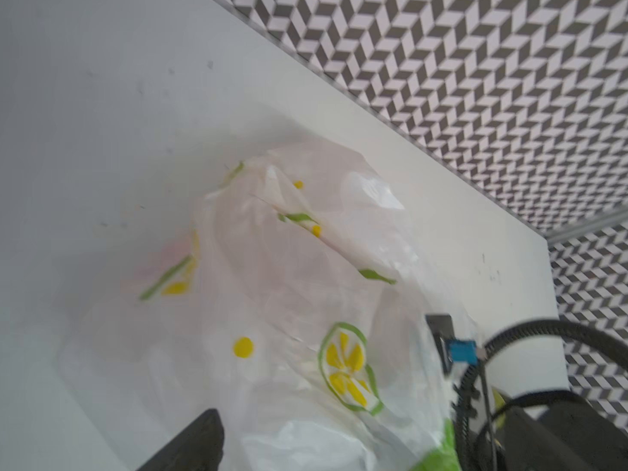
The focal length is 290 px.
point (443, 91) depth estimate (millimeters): 498
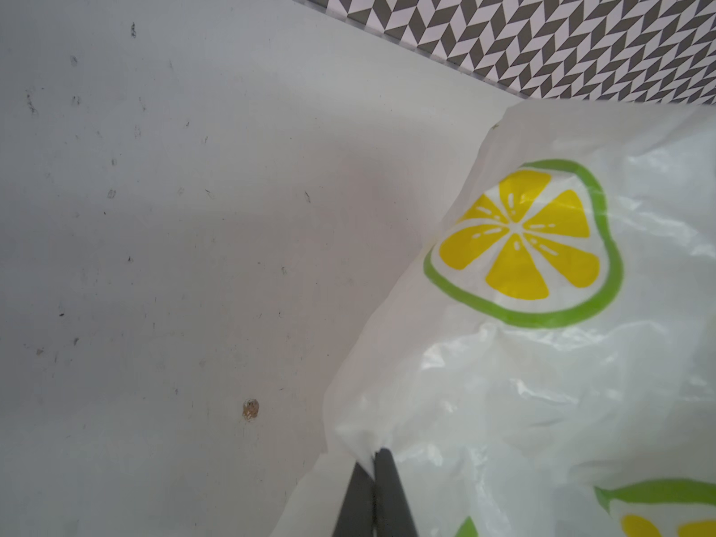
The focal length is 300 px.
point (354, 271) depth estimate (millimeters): 260
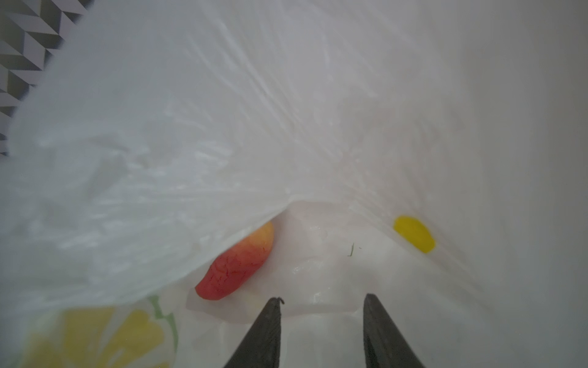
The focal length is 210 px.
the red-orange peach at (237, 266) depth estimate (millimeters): 159
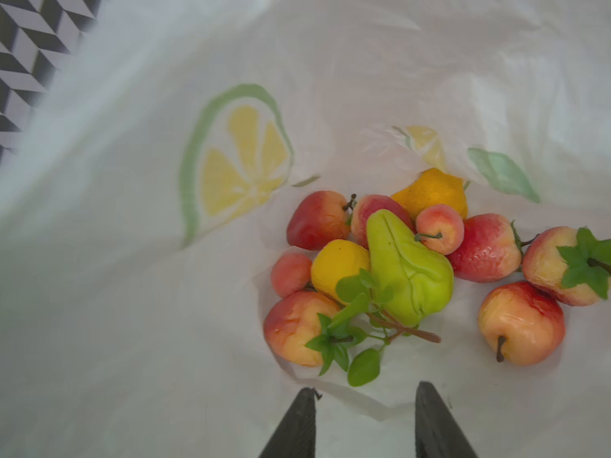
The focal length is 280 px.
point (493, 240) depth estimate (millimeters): 206
